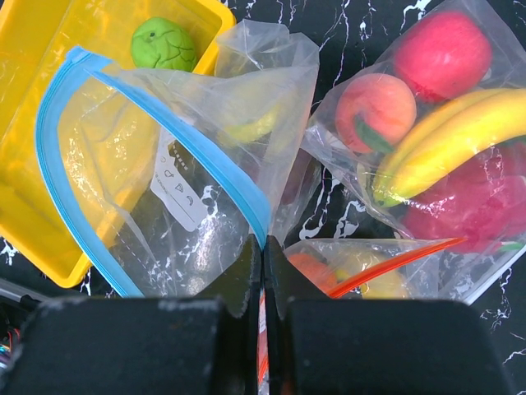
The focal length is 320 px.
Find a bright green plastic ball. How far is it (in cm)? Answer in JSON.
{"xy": [161, 44], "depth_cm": 32.6}
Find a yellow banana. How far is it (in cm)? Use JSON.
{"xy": [496, 119], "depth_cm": 24.4}
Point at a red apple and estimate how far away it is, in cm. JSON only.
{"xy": [442, 57], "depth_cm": 27.5}
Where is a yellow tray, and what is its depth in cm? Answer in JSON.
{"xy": [39, 30], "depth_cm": 40.0}
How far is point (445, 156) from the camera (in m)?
0.252
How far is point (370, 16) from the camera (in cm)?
34.5
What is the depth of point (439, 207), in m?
0.268
